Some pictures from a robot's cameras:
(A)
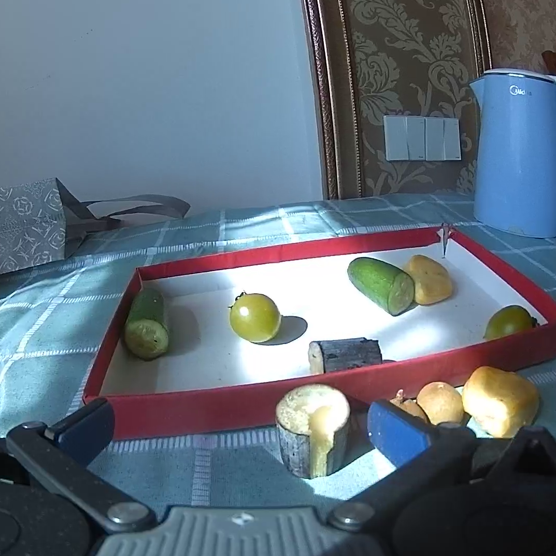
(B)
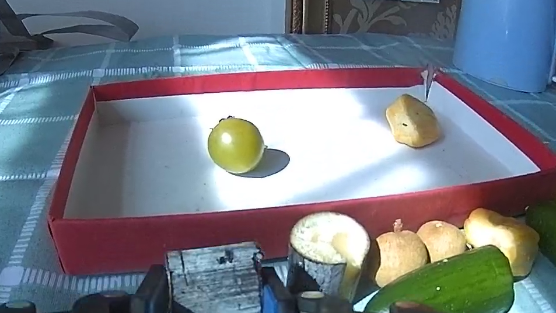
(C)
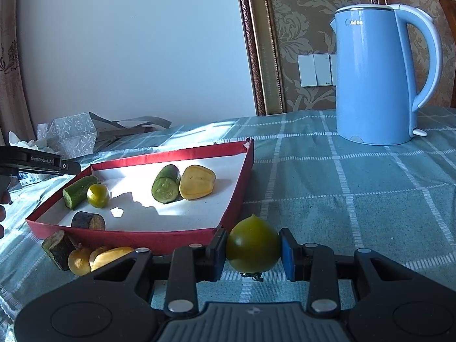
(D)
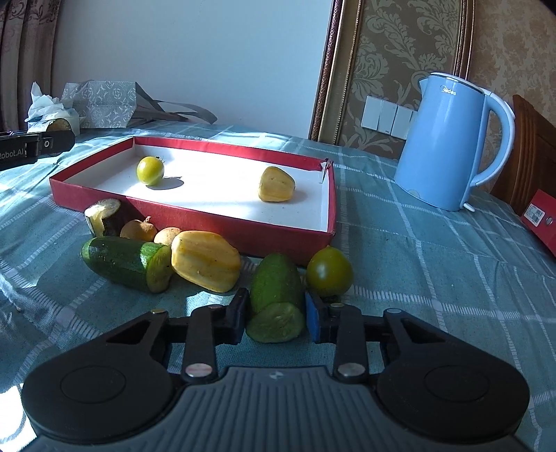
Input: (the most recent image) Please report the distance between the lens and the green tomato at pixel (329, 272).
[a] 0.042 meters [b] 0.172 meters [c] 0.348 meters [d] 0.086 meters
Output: b
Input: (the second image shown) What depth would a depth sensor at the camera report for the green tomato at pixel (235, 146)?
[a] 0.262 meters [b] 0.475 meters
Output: a
